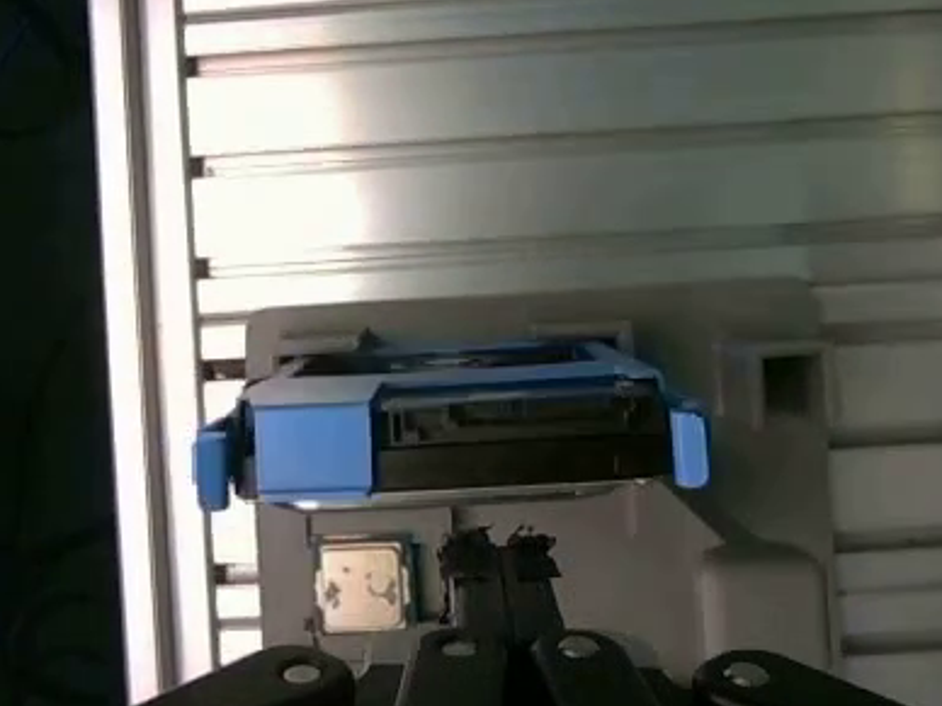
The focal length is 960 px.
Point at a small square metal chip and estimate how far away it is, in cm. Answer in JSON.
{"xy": [355, 581], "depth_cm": 35.0}
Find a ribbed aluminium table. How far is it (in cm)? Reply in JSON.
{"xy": [615, 6], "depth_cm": 37.0}
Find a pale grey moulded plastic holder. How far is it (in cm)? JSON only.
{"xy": [748, 493], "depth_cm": 36.1}
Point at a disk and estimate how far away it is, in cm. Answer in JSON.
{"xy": [457, 440], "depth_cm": 21.6}
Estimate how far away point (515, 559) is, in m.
0.156
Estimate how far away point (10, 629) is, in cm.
118.6
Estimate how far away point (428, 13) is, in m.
0.373
